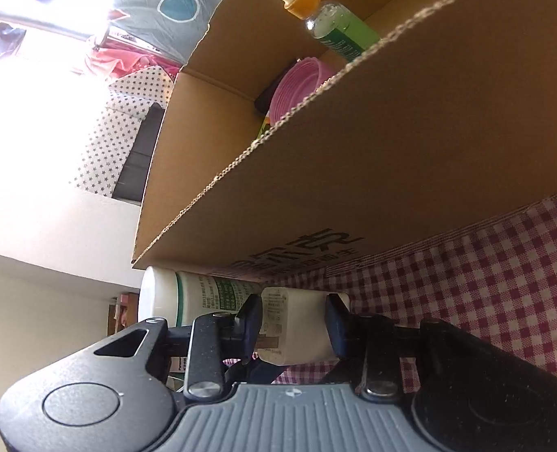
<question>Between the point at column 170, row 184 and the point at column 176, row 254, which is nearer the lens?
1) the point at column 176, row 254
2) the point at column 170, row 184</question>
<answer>1</answer>
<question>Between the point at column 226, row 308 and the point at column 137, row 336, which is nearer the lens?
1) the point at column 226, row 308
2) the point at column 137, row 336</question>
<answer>2</answer>
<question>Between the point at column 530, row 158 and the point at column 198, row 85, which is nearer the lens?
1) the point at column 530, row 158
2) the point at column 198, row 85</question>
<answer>1</answer>
